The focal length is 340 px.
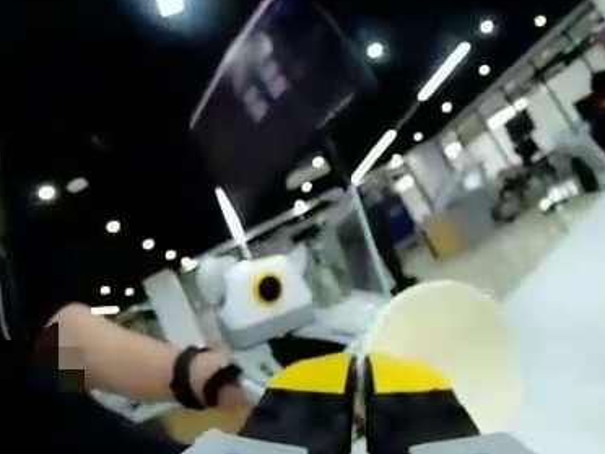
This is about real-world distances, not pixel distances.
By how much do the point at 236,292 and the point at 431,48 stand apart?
4561mm

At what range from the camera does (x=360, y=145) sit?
558.6 centimetres

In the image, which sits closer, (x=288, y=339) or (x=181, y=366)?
(x=288, y=339)

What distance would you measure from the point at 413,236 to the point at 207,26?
4.44 metres

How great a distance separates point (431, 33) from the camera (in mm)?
3498

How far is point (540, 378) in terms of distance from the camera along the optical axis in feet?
1.16

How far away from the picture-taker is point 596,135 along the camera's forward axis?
1459mm

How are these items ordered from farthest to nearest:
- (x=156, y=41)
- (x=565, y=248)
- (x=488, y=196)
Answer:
(x=488, y=196)
(x=156, y=41)
(x=565, y=248)

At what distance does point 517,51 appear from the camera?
4.26 meters

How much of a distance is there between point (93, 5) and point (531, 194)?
579.8 cm

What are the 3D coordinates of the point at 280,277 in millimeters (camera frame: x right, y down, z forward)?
(-18, 40, 274)

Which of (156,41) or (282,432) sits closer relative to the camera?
(282,432)

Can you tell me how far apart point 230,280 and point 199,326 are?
21.699 feet

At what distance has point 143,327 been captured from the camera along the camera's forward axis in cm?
592.2

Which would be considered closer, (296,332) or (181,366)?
(296,332)

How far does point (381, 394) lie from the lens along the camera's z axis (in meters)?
0.09

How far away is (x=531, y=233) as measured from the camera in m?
3.78

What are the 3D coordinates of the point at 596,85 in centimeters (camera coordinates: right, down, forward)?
(173.5, -84.0, 138.4)

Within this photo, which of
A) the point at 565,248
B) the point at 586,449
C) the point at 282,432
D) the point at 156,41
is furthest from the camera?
the point at 156,41

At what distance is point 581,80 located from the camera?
3.64m

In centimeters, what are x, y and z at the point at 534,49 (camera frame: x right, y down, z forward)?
(363.6, -284.7, 408.2)

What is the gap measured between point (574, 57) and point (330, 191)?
4.70m

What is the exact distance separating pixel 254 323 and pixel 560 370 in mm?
397
